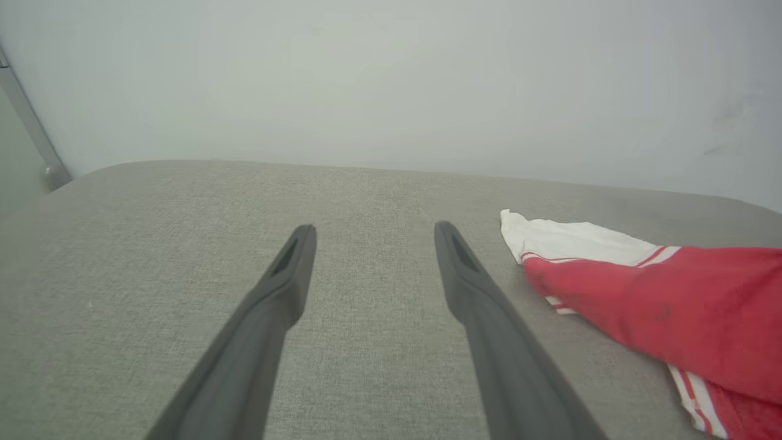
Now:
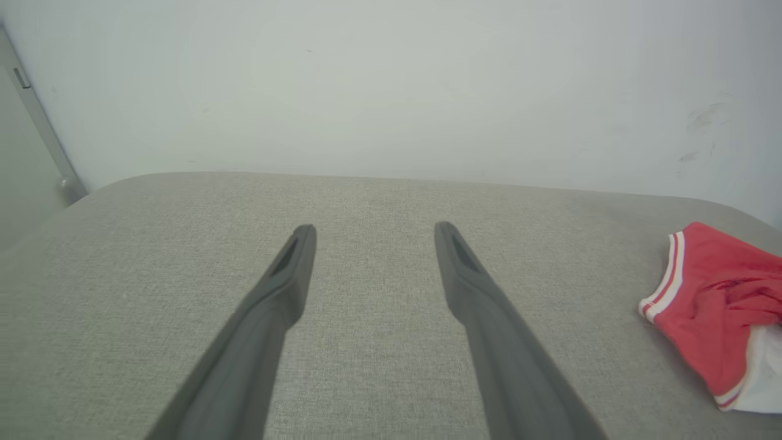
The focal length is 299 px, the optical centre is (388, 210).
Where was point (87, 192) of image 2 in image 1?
[71, 179]
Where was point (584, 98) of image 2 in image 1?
[607, 85]
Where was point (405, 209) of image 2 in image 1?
[416, 204]
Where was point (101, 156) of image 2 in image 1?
[86, 142]
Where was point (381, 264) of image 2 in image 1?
[390, 270]
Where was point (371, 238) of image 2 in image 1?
[378, 238]
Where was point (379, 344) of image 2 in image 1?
[389, 372]
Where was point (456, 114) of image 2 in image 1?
[469, 101]
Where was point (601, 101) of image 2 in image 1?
[625, 90]
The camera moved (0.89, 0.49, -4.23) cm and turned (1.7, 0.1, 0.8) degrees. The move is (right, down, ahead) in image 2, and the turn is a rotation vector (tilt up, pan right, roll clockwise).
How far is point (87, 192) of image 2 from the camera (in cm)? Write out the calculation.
Match in image 1: (71, 179)
Lens distortion: too large to triangulate
Depth by eye ≈ 66.4 cm
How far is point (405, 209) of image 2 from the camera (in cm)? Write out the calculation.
Match in image 1: (416, 204)
Lens distortion: small
Corrected for the turn = (416, 204) rotated by (-1.7, -0.1, -0.8) degrees = (415, 212)
Shift in x = 415 - 405 = 10 px
Pixels from centre = 415 - 388 = 27 px
Depth = (focal length * move right - pixels from centre * move ahead) / shift = (299 * 0.89 - 27 * (-4.23)) / 10 = (266.11 - (-114.21)) / 10 = 380.32 / 10 = 38.0 cm
